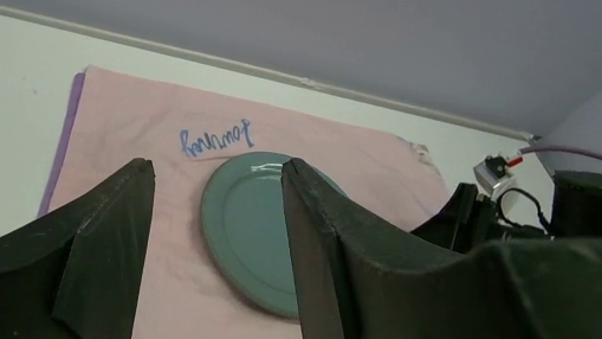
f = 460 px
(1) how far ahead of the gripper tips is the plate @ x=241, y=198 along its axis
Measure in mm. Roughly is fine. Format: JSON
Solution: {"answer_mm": 194}
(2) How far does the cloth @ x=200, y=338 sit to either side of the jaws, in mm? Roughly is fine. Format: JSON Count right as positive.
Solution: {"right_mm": -29}
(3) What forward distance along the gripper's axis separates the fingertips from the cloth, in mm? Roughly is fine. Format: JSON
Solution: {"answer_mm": 29}
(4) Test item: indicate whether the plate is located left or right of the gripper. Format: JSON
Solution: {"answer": "right"}
